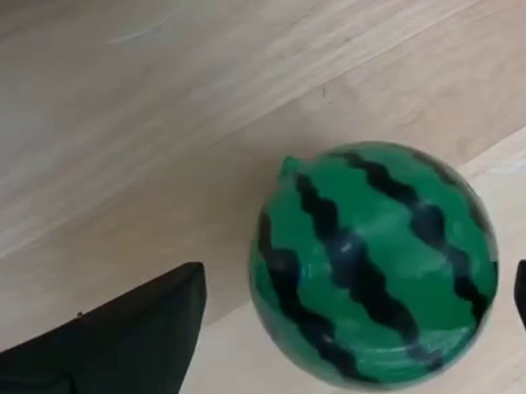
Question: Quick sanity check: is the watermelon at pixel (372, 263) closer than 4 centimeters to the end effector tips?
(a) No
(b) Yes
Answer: (b) Yes

